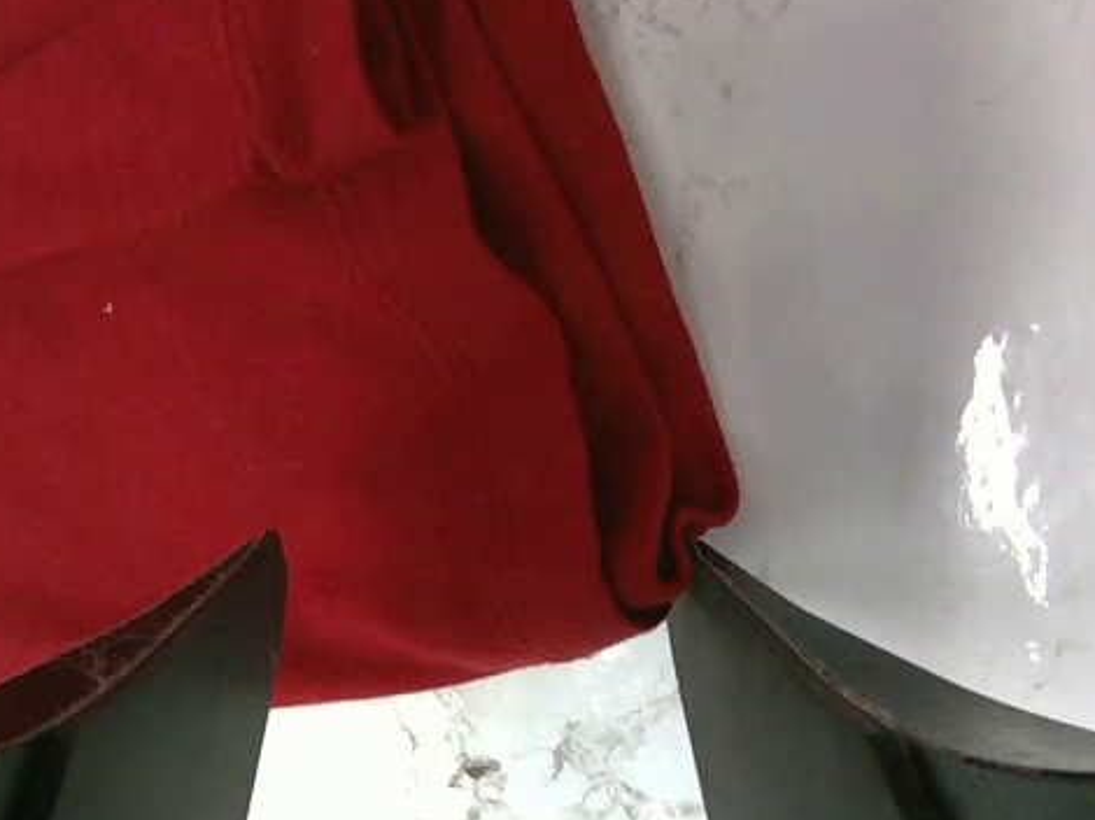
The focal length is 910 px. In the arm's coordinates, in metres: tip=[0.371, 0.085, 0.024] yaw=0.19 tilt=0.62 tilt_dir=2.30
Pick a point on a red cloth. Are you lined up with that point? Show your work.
Red cloth: at (192, 210)
Where the gripper would land if it went straight down: (474, 560)
Gap right in the picture ≈ -0.050 m
Gap up in the picture ≈ 0.054 m
Picture right, in the arm's axes = (cos(yaw), sin(yaw)) = (cos(0.19), sin(0.19)) = (0.982, 0.189)
Picture up, in the arm's axes = (-sin(yaw), cos(yaw)) = (-0.189, 0.982)
Move = gap right × picture right + gap up × picture up = -0.050 × (0.982, 0.189) + 0.054 × (-0.189, 0.982) = (-0.059, 0.044) m
New position = tip + move = (0.371, 0.085) + (-0.059, 0.044) = (0.312, 0.129) m
Distance to move = √((-0.059)² + 0.044²) = 0.074 m
Lined up (within 0.02 m)? 0.074 ≥ 0.02, so no
